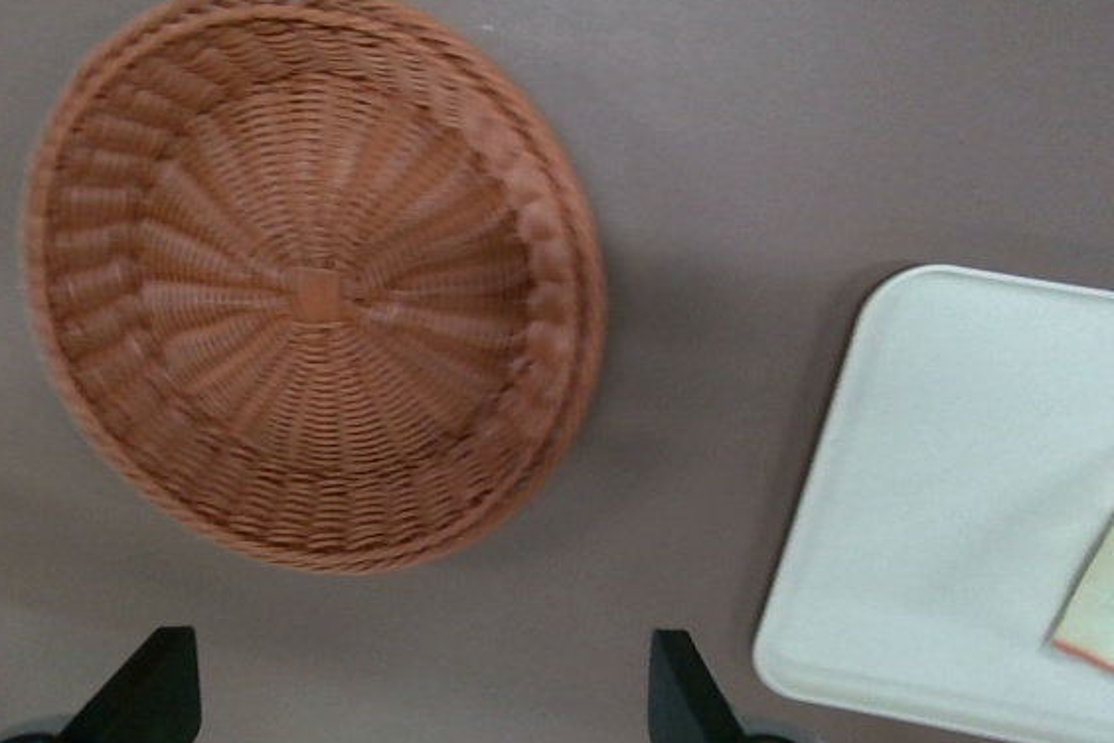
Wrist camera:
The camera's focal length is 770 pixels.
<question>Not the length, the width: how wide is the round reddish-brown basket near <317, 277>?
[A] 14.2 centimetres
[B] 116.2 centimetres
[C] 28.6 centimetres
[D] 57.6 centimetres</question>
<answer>C</answer>
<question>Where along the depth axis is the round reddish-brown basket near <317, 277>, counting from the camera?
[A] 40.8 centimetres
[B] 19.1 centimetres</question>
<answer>A</answer>
